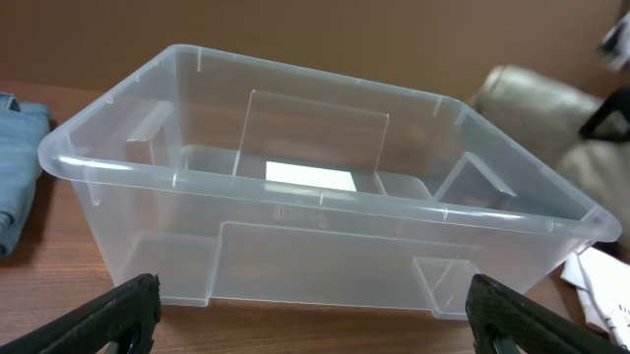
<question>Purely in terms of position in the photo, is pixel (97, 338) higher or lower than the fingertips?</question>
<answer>lower</answer>
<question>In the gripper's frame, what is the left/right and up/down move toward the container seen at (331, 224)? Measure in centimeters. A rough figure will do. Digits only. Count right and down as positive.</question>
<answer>1, 5</answer>
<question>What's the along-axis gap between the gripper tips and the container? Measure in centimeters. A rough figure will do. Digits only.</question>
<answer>10</answer>
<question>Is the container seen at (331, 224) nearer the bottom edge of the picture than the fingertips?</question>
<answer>no</answer>
